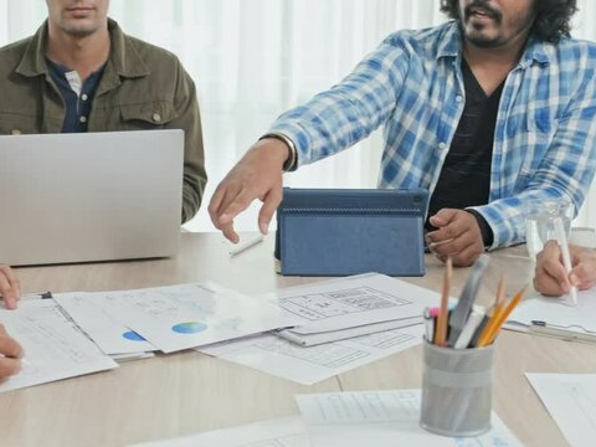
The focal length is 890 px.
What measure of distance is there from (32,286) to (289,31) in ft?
6.17

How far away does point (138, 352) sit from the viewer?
46.7 inches

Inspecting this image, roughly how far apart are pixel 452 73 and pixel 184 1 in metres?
1.28

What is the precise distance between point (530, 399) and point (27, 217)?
3.14 feet

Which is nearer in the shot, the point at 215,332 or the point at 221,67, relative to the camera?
the point at 215,332

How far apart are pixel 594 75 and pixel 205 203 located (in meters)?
1.53

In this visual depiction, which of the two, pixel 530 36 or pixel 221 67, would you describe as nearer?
pixel 530 36

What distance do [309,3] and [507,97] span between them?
4.05ft

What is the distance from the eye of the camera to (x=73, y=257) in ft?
5.46

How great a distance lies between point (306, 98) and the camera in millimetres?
3256

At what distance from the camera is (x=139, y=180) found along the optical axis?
1.63m

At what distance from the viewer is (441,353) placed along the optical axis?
93 cm

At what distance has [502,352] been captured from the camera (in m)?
1.24

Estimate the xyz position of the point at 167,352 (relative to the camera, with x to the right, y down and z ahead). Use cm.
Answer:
(-18, 17, 120)

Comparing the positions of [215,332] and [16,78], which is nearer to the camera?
[215,332]

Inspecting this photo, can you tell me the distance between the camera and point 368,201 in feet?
5.31

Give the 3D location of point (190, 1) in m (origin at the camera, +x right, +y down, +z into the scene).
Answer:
(-0.38, -0.78, 3.12)

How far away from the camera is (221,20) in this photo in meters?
3.16

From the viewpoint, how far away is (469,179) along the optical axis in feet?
7.22

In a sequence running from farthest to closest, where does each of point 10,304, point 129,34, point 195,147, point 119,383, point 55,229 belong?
point 129,34 > point 195,147 > point 55,229 > point 10,304 > point 119,383

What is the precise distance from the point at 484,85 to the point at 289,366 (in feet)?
4.12

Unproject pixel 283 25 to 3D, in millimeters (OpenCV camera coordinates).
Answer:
(-51, -704, 3168)

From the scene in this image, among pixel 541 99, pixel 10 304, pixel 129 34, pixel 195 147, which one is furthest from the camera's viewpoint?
pixel 129 34
